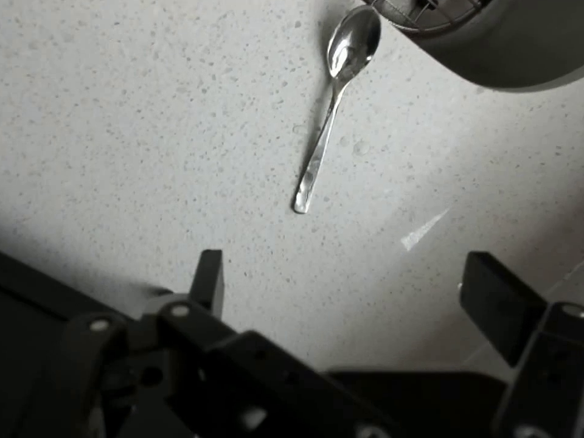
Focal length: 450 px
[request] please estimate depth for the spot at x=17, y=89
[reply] ~30.6 centimeters
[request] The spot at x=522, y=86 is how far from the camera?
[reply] ~36.4 centimeters
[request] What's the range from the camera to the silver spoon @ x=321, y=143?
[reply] ~34.7 centimeters
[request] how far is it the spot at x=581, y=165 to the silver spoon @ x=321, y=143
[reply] ~21.3 centimeters
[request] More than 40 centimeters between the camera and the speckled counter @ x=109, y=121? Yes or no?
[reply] no
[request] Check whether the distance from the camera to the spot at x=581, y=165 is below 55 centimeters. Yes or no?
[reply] yes
